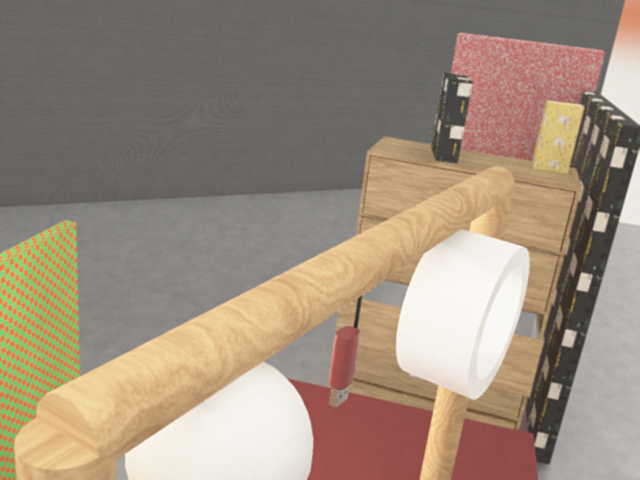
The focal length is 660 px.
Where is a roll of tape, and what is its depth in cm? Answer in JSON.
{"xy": [461, 311], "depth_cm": 38.8}
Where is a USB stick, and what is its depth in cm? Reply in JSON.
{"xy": [343, 363], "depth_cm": 34.1}
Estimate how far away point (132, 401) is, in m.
0.19
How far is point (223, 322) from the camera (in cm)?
23.5
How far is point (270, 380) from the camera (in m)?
0.25
